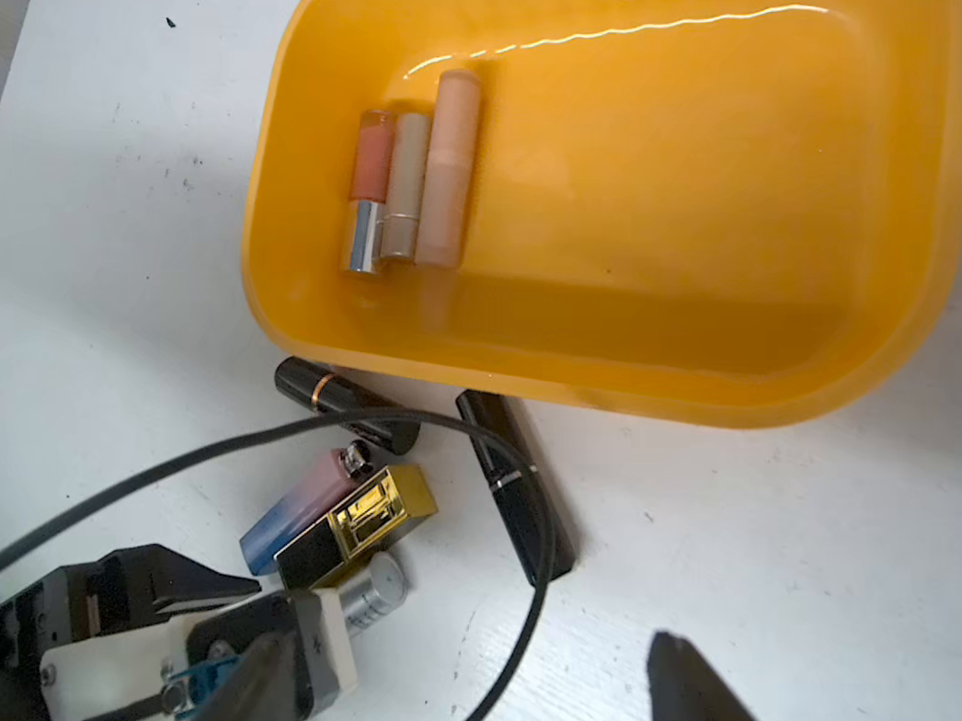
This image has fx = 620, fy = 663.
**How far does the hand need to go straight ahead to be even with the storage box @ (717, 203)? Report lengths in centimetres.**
Still 16.3 cm.

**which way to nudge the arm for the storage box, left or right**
Right!

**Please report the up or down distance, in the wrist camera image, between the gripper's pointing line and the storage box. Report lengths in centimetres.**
2.0 cm up.

